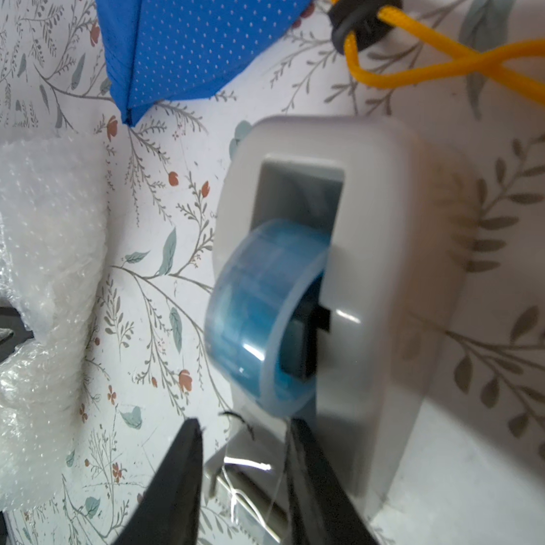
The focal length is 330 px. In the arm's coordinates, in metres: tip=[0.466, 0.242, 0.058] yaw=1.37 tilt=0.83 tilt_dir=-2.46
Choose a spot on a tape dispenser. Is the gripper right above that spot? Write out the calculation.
Tape dispenser: at (362, 270)
Spot straight below the gripper: (272, 424)
Error right in the image ≈ 0.037 m
Error up in the image ≈ 0.047 m
Image right, in the arm's axes = (cos(yaw), sin(yaw)) = (cos(1.37), sin(1.37)) = (0.199, 0.980)
Image up, in the arm's axes = (-sin(yaw), cos(yaw)) = (-0.980, 0.199)
Move = error right * image right + error up * image up = 0.037 * (0.199, 0.980) + 0.047 * (-0.980, 0.199) = (-0.039, 0.046) m
New position = tip + move = (0.466, 0.242) + (-0.039, 0.046) = (0.427, 0.288) m
Distance to move = sqrt((-0.039)^2 + 0.046^2) = 0.060 m
Lined up (within 0.02 m)? 0.060 >= 0.02, so no
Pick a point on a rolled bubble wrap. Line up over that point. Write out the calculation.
Rolled bubble wrap: at (32, 250)
Spot straight below the gripper: (272, 424)
Error right in the image ≈ -0.131 m
Error up in the image ≈ 0.054 m
Image right, in the arm's axes = (cos(yaw), sin(yaw)) = (cos(1.37), sin(1.37)) = (0.199, 0.980)
Image up, in the arm's axes = (-sin(yaw), cos(yaw)) = (-0.980, 0.199)
Move = error right * image right + error up * image up = -0.131 * (0.199, 0.980) + 0.054 * (-0.980, 0.199) = (-0.079, -0.118) m
New position = tip + move = (0.466, 0.242) + (-0.079, -0.118) = (0.387, 0.124) m
Distance to move = sqrt((-0.079)^2 + (-0.118)^2) = 0.142 m
Already lined up (within 0.02 m)? 0.142 >= 0.02, so no
